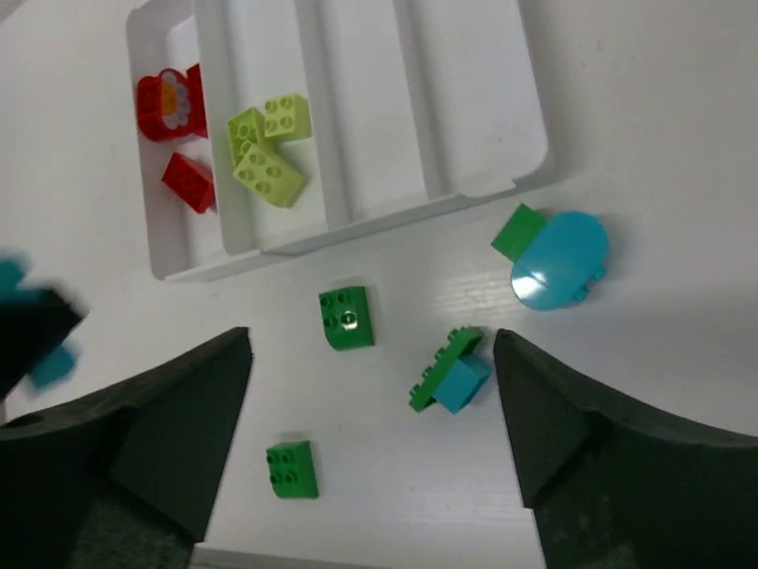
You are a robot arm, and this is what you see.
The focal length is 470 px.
In the camera's view, which way, right or left, should the small cyan brick at (x=461, y=385) be pushed to move it away from the gripper?
Right
Moving the green brick at (x=518, y=229) away from the photo's centre by pushing: which side is the pusher on, left or right?
Left
If the robot must leave behind whichever item appears nearer the bottom of the photo, which of the green brick at (x=518, y=229) or the small cyan brick at (x=461, y=385) does it take?
The green brick
